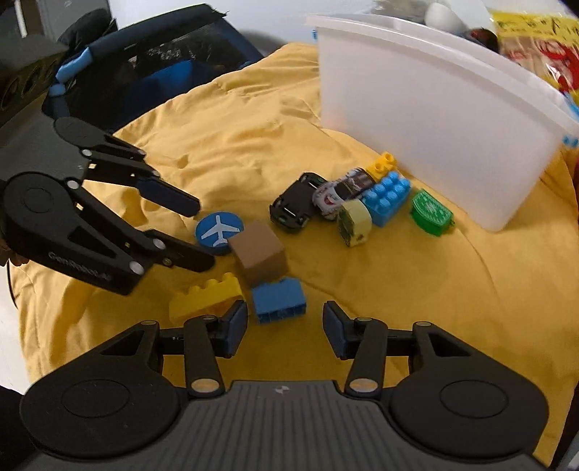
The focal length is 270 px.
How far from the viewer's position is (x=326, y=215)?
0.699 feet

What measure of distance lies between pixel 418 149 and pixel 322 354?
197mm

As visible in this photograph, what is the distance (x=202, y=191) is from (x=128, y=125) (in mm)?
219

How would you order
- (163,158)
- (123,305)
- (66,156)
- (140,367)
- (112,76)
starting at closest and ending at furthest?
(140,367) < (66,156) < (123,305) < (163,158) < (112,76)

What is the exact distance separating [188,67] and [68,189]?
0.661 metres

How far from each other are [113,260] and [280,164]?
0.195 m

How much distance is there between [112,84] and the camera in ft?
1.528

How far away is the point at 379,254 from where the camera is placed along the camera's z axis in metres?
0.199

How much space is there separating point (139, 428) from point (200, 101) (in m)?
0.418

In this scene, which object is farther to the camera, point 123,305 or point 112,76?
point 112,76

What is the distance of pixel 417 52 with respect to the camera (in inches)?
6.01

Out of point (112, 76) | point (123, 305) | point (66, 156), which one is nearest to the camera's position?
point (66, 156)

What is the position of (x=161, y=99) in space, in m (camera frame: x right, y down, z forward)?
(-0.312, -0.358, 0.548)

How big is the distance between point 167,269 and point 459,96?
0.876 feet

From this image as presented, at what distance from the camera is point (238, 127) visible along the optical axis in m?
0.291

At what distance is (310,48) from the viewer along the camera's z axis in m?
0.449

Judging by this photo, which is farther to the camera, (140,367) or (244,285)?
(244,285)

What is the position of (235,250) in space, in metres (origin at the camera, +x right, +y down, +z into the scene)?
(-0.035, 0.004, 0.176)

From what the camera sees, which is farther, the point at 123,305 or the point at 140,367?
the point at 123,305

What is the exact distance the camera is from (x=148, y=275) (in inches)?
7.70

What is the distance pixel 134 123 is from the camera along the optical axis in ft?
1.083

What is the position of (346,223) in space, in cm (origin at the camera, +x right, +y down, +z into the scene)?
(4.3, -1.6, 19.8)

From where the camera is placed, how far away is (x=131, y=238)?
0.421 feet
